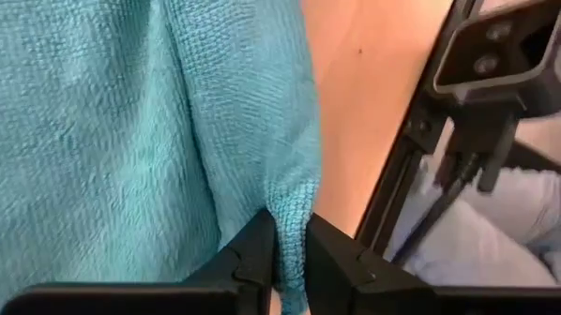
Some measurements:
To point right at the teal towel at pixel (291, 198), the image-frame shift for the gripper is up.
